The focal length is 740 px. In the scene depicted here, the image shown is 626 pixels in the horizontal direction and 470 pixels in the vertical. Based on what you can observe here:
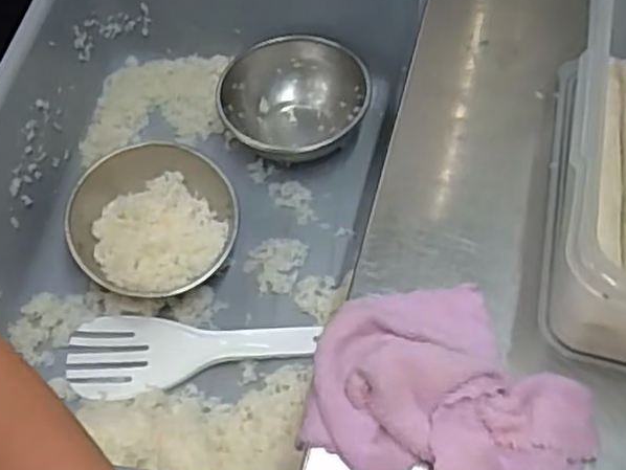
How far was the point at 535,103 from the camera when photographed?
577 mm

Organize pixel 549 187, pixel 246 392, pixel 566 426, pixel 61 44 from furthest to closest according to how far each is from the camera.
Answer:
pixel 61 44 > pixel 246 392 > pixel 549 187 > pixel 566 426

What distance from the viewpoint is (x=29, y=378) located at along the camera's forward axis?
0.349m

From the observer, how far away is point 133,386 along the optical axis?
70.3cm

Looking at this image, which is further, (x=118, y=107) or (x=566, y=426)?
(x=118, y=107)

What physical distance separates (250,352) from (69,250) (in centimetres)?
21.6

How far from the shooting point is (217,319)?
2.491ft

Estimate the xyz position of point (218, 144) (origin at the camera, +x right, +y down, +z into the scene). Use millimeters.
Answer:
(-113, -108, 878)

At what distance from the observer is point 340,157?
2.843ft

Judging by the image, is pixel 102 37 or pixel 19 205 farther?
pixel 102 37

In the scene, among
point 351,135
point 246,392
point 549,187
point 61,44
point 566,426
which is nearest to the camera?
point 566,426

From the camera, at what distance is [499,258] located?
0.507 metres

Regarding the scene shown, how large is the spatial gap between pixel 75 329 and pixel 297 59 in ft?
1.321

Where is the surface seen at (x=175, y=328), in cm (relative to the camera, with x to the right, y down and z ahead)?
(-14.0, 9.4, 74.7)

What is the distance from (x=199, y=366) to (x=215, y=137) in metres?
0.294

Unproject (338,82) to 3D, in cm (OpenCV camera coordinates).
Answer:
(3.0, -18.3, 88.0)

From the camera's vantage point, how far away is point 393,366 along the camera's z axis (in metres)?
0.432

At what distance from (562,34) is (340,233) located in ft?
1.038

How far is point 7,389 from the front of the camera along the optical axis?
33.7cm

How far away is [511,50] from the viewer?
618 mm

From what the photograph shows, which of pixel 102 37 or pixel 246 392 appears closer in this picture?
pixel 246 392

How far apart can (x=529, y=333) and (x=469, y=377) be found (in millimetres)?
70

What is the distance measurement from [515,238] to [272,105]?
452 mm
